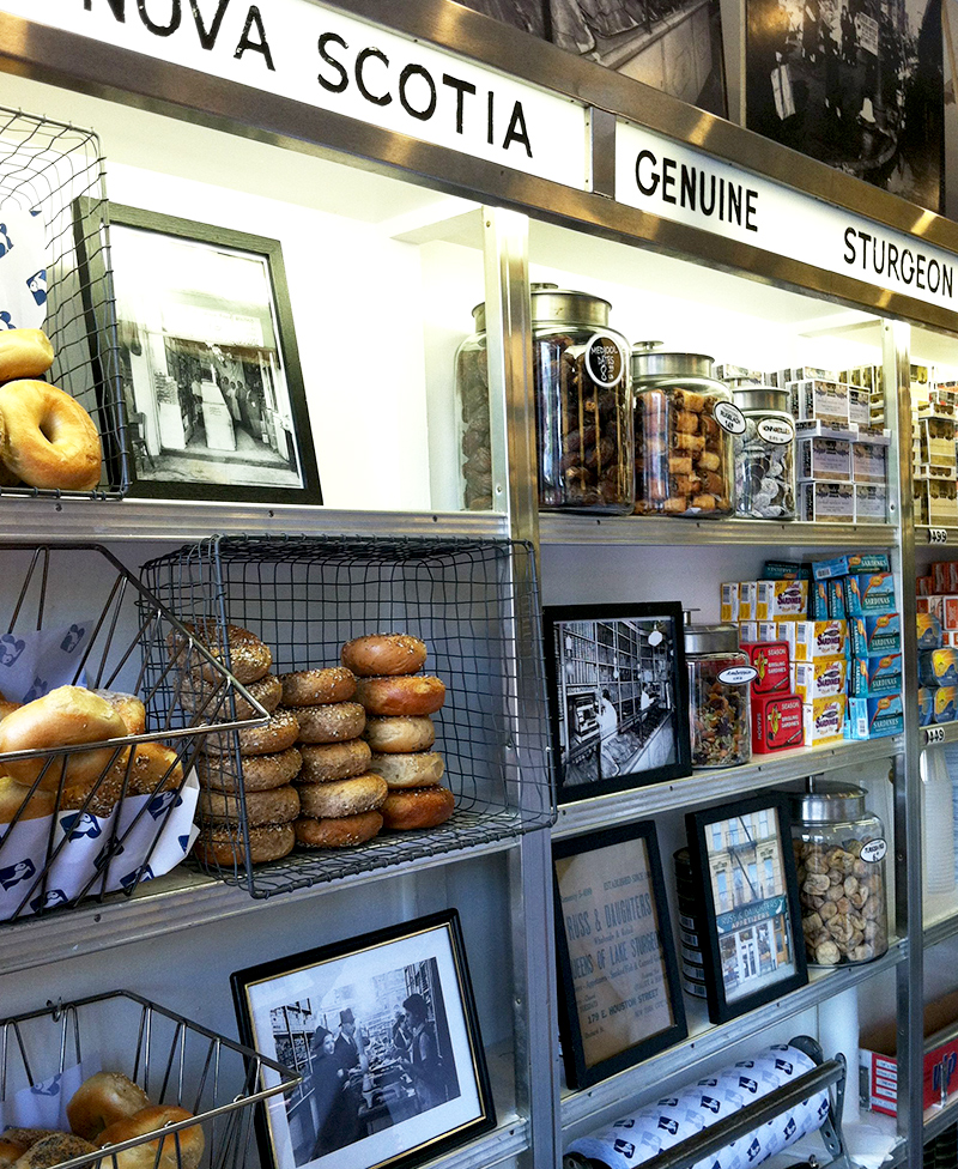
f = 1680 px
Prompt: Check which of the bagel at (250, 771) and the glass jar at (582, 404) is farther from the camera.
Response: The glass jar.

